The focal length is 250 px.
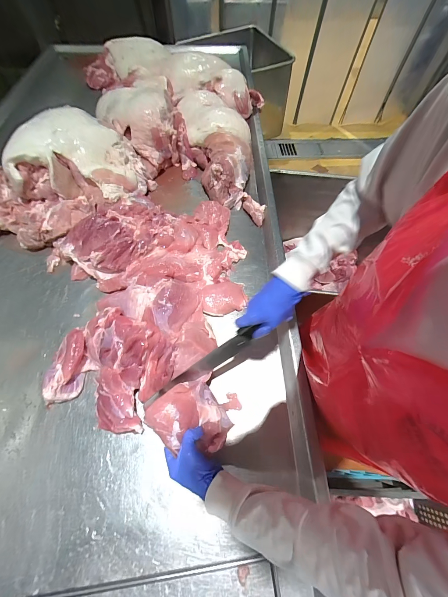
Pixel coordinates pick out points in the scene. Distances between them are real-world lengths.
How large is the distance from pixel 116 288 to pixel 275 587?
0.68m

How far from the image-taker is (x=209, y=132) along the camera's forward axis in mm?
863

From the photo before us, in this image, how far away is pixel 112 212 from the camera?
2.356 ft

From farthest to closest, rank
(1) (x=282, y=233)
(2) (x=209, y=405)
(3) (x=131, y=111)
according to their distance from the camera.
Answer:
(1) (x=282, y=233)
(3) (x=131, y=111)
(2) (x=209, y=405)

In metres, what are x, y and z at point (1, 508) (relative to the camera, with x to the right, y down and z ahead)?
(-0.410, 0.388, 0.462)

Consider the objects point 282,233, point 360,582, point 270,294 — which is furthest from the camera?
point 282,233

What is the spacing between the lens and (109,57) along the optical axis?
1244 mm

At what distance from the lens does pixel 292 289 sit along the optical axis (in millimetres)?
414

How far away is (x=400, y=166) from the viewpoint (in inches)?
12.07

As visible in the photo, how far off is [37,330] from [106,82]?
4.323ft

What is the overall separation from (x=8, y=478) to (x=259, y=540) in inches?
19.14

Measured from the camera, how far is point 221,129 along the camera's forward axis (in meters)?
0.84

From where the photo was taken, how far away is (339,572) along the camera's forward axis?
0.921ft

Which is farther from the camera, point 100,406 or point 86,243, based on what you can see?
point 86,243

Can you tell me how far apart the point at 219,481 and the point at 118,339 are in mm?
325

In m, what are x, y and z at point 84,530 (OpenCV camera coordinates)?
(-0.248, 0.412, 0.445)

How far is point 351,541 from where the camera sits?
0.966 feet

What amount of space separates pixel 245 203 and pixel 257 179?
0.20 metres

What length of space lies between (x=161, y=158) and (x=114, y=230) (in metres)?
0.41

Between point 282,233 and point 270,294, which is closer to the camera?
point 270,294

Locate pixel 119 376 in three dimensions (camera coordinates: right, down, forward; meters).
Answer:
(-0.223, 0.166, 0.531)

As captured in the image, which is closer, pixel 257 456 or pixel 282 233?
pixel 257 456

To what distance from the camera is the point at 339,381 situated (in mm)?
338
